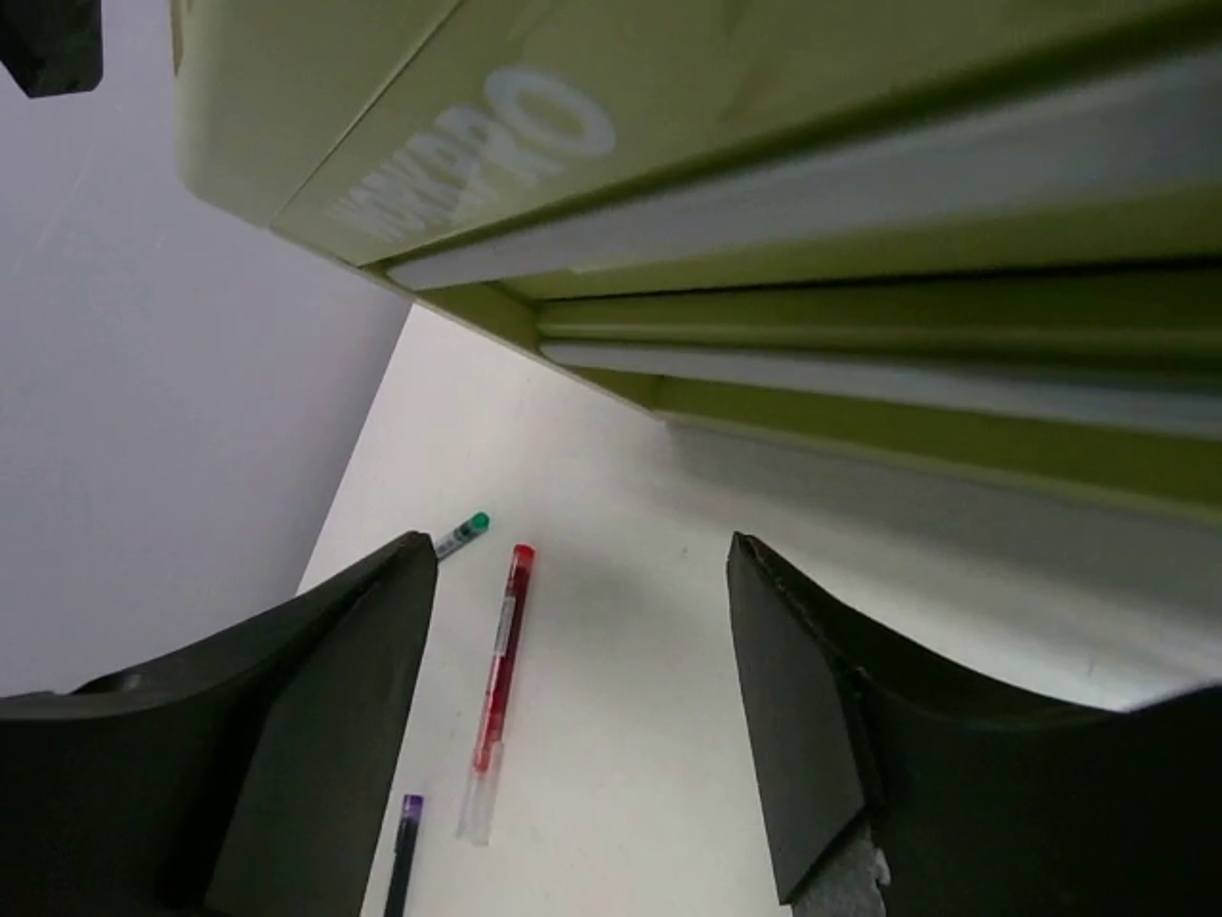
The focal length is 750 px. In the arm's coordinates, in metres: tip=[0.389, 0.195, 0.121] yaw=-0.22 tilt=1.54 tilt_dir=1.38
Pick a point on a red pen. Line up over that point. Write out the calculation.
Red pen: pixel (489, 744)
Spot straight below the gripper: (900, 680)
Error right in the picture ~ -0.214 m
Error up in the picture ~ 0.031 m, after correcting for the viewing angle (in raw pixels, the point is below the landing spot)
Picture right, in the arm's axes = (cos(yaw), sin(yaw)) = (cos(-0.22), sin(-0.22)) = (0.976, -0.218)
Picture up, in the arm's axes = (-sin(yaw), cos(yaw)) = (0.218, 0.976)
Move = error right * picture right + error up * picture up = -0.214 * (0.976, -0.218) + 0.031 * (0.218, 0.976) = (-0.202, 0.077) m
New position = tip + move = (0.389, 0.195) + (-0.202, 0.077) = (0.187, 0.272) m
Distance to move = sqrt((-0.202)**2 + 0.077**2) = 0.216 m
Lined up to begin with (within 0.02 m)? 0.216 >= 0.02, so no
